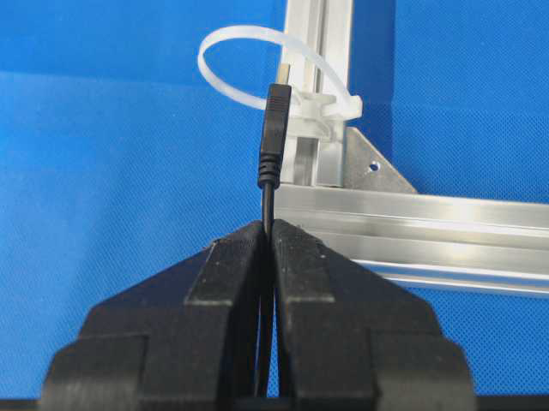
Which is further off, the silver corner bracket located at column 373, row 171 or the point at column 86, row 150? point at column 86, row 150
